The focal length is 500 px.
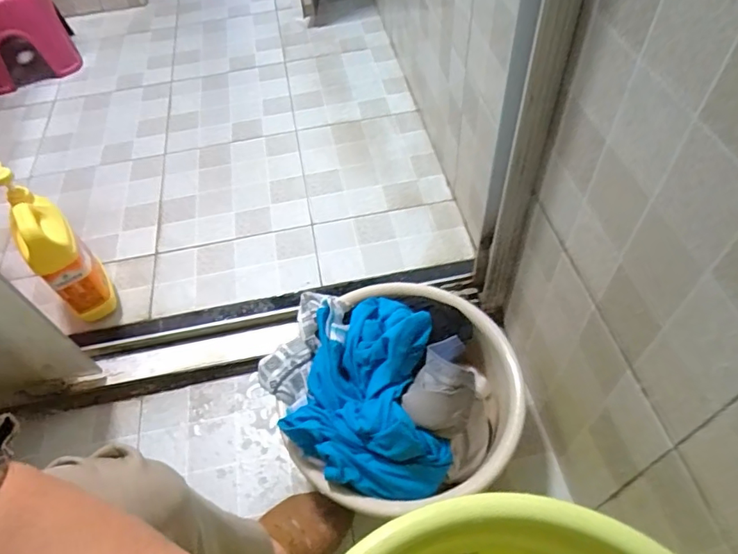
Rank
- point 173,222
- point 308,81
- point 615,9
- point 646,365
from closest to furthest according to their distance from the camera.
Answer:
point 615,9 < point 646,365 < point 173,222 < point 308,81

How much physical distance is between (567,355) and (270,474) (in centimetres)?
43.8

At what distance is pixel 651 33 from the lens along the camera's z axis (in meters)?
0.368

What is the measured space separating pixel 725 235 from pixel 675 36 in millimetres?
138

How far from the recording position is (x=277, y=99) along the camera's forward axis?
4.016ft

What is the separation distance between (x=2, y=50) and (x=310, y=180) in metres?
1.012

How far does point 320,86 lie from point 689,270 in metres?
1.029

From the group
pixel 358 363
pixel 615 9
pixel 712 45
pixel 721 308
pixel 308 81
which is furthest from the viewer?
pixel 308 81

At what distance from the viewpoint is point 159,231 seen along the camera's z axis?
998 mm

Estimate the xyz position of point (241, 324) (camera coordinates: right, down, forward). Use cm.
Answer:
(-21.4, 8.0, 83.9)

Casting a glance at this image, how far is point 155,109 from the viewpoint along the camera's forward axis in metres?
1.225

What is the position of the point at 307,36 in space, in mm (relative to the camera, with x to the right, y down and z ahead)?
(-165, -638, 1346)

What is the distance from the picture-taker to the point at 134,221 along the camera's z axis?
3.330ft

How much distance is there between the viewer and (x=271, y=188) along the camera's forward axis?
41.43 inches

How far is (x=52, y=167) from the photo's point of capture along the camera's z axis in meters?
1.120

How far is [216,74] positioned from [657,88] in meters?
1.182

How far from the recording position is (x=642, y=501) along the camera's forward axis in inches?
19.60

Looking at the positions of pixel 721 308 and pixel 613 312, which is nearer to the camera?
pixel 721 308

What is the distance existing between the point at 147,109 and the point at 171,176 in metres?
0.264

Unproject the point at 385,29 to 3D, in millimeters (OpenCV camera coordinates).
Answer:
(44, -675, 1382)

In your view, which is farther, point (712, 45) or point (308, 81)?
point (308, 81)

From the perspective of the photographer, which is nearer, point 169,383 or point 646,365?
point 646,365

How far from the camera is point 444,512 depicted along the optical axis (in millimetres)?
382
